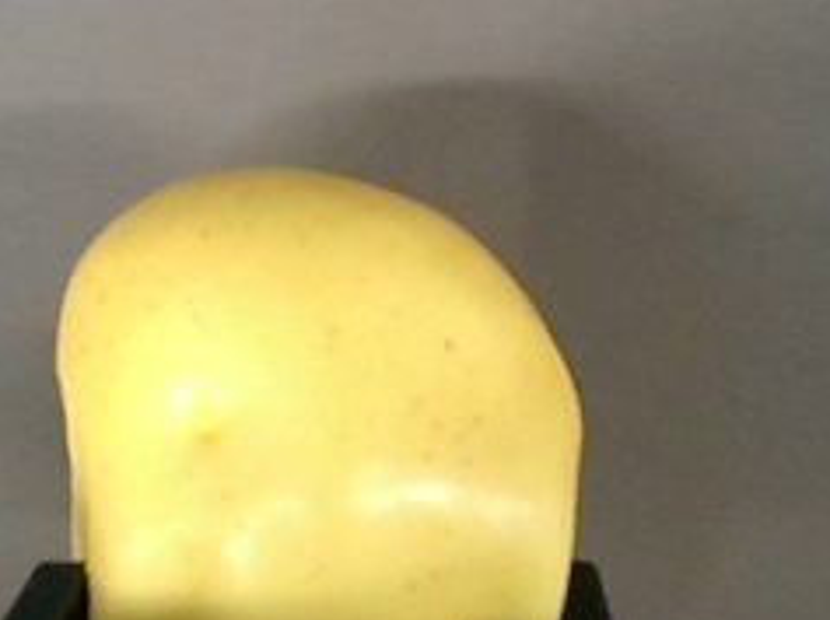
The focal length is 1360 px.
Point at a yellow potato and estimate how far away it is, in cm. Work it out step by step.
Position in the image: (323, 411)
Opposite edges: (88, 585), (567, 555)
Size in pixels = sqrt((567 - 88)**2 + (585 - 555)**2) = 480 px
True size ~ 4.7 cm
Depth = focal length * true size / size in pixels = 1360 * 4.7 / 480 = 13.3 cm
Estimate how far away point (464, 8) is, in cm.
17.3
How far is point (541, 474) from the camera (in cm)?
13.2
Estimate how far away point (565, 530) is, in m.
0.14
